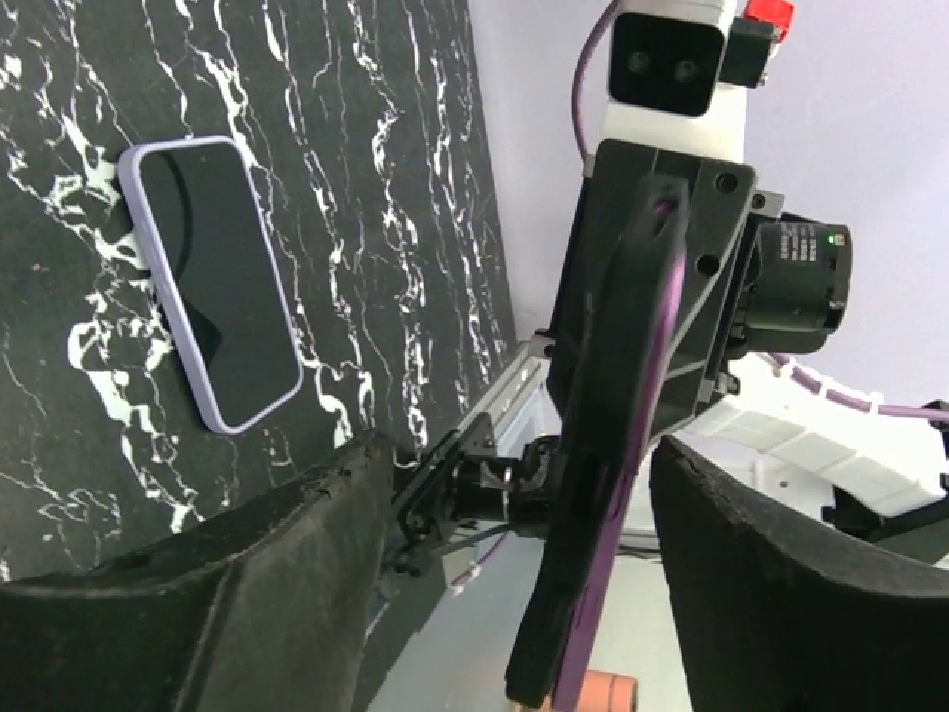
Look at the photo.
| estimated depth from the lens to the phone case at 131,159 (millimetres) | 289 |
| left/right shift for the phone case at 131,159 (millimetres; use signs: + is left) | 179 |
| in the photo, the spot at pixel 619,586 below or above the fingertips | below |
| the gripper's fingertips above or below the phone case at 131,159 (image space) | below |
